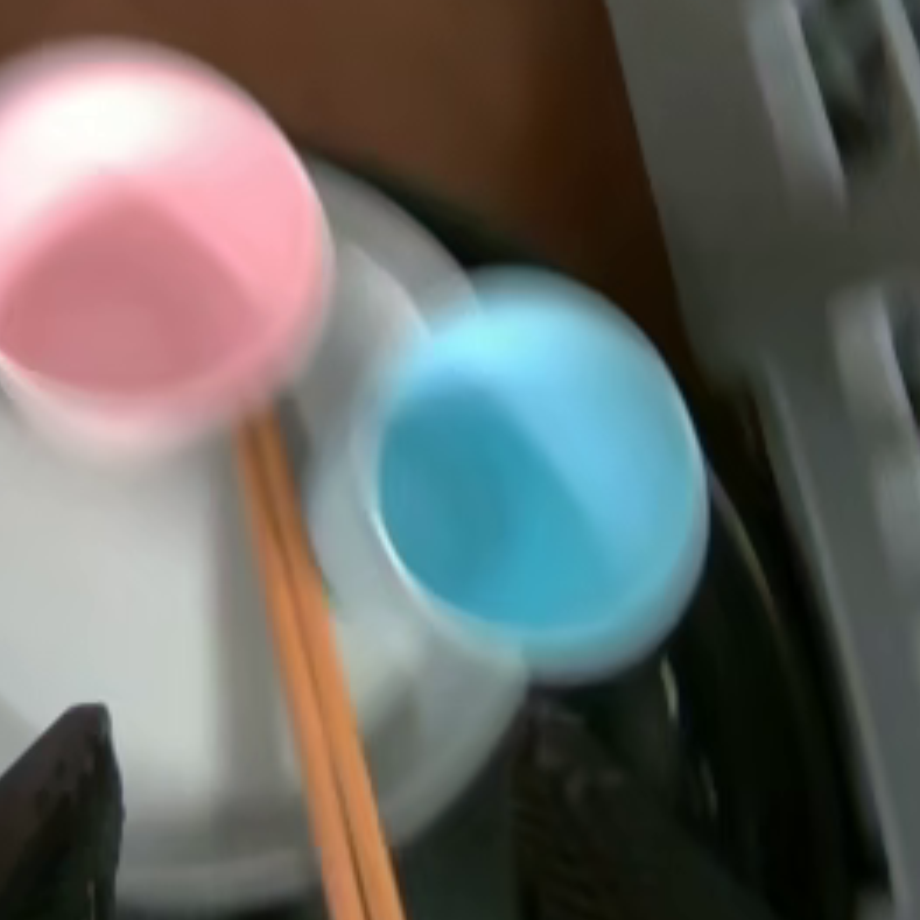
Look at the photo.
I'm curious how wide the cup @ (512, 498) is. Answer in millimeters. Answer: 79 mm
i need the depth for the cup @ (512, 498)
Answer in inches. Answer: 10.8 in
